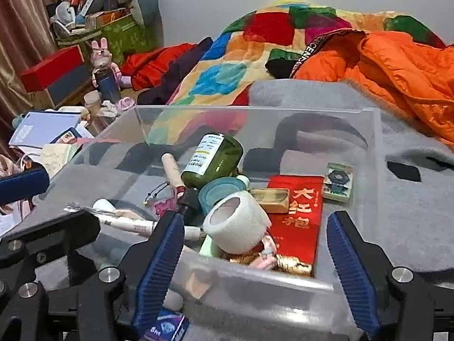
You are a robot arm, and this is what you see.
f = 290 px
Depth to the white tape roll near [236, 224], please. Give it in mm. 176 millimeters
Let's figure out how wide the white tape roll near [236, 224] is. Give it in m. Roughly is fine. 0.04 meters
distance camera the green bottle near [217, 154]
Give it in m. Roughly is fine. 0.26 meters
